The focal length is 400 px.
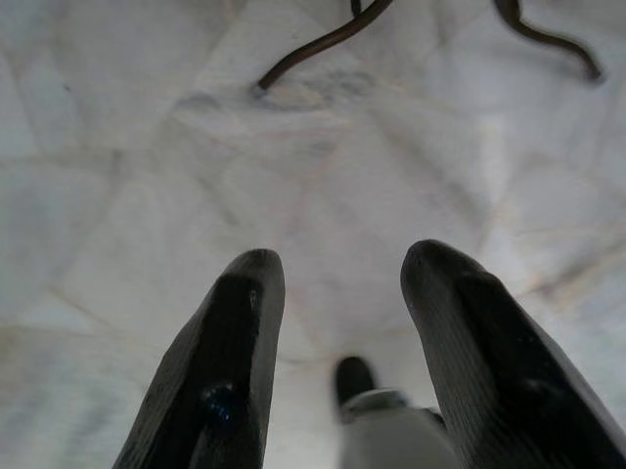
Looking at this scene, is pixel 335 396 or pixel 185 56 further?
pixel 185 56

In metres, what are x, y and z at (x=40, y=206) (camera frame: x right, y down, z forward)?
(-0.568, -0.061, 0.810)

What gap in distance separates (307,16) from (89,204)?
60.0cm

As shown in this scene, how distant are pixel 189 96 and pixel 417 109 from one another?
46.5cm

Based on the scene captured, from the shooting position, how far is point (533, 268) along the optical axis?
68.9cm

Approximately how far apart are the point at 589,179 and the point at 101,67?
3.318 feet

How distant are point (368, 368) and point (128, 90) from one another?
72.7cm

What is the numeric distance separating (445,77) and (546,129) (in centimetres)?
22.3

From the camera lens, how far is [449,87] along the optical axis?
806 mm

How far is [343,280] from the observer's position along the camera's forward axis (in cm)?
68.6

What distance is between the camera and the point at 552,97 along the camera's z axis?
0.798 meters

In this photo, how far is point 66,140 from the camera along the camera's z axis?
0.816 m

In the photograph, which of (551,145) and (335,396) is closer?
(335,396)

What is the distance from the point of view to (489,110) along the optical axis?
0.794 m

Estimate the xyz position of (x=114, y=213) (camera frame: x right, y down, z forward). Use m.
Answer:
(-0.405, -0.045, 0.792)

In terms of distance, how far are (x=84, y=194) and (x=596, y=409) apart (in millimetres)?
913

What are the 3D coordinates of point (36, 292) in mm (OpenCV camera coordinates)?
(-562, 113, 791)

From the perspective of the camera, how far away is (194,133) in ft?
2.624

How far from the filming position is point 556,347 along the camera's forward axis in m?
0.063

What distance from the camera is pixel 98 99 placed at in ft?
2.703
